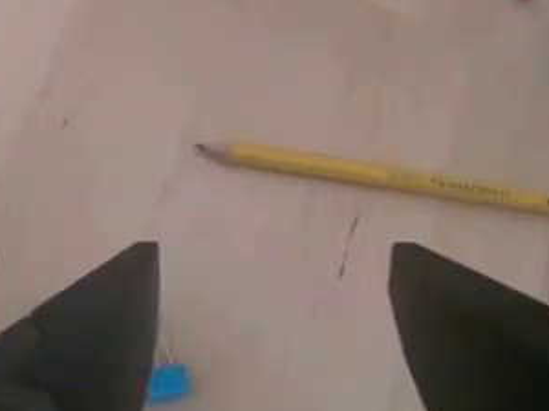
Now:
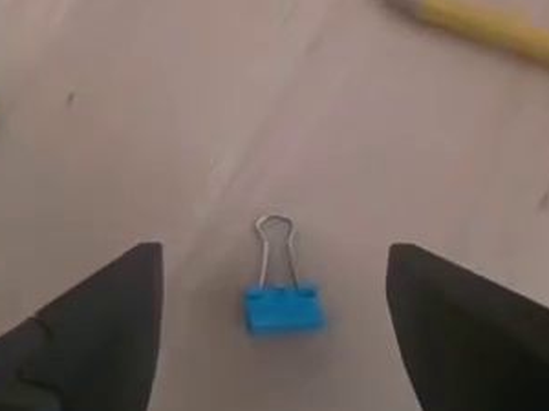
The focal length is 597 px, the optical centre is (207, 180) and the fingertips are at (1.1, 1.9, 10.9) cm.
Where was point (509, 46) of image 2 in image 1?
[297, 171]
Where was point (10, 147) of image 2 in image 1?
out of view
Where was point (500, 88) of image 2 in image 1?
[298, 199]
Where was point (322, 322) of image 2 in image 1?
[190, 391]
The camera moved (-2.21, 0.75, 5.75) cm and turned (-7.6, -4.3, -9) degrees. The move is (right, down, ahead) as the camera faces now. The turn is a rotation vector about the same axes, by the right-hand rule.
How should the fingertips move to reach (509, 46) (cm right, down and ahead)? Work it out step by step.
Same point in image 1: (297, 171)
Lens distortion: small
With the camera's turn undone = (297, 171) rotated by (7.6, 4.3, 9) degrees = (351, 109)
Shift in x = 351 - 509 = -158 px
Pixels from centre = 351 - 207 = 144 px
Depth = (focal length · move right - pixels from centre · move ahead) / shift = (597 · (-2.21) - 144 · 5.75) / (-158) = (-1319.37 - 828) / (-158) = -2147.37 / (-158) = 13.6 cm
Right of the camera = (x - centre x) · depth / focal length = (509 - 207) · 13.6 / 597 = 6.9 cm
Down from the camera = (y - centre y) · depth / focal length = (46 - 180) · 13.6 / 597 = -3.1 cm
Offset = (right, down, depth) - fingertips = (6.9, -3.1, 13.6) - (1.1, 1.9, 10.9) = (5.8, -5.0, 2.7) cm
Would the fingertips close on that exact spot? no
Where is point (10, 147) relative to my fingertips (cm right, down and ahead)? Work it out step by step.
Same point in image 1: out of view, so can't triangulate
Estimated depth ≈ 12.0 cm
Right of the camera = (x - centre x) · depth / focal length = (10 - 207) · 12.0 / 597 = -4.0 cm
Down from the camera = (y - centre y) · depth / focal length = (147 - 180) · 12.0 / 597 = -0.7 cm
Offset = (right, down, depth) - fingertips = (-4.0, -0.7, 12.0) - (1.1, 1.9, 10.9) = (-5.1, -2.6, 1.1) cm
Would the fingertips close on that exact spot? no
